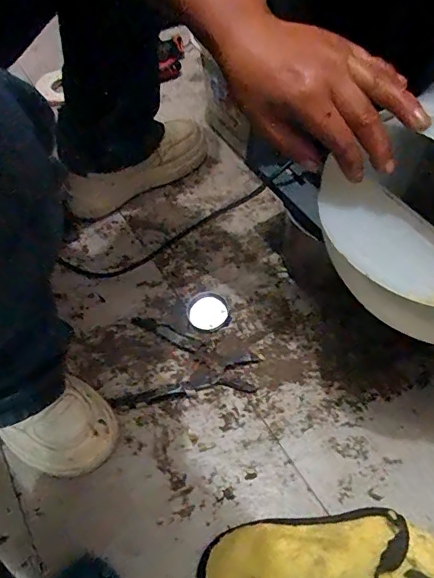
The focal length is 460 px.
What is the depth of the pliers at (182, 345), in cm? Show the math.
Opposite edges: (108, 401), (259, 359)
True span across the view ≈ 19.2 cm
Apparent span = √((259 − 108)² + (401 − 359)²) = 157 px
Distance from the camera = focal length × true span / apparent span = 460 × 19.2 / 157 = 56.3 cm
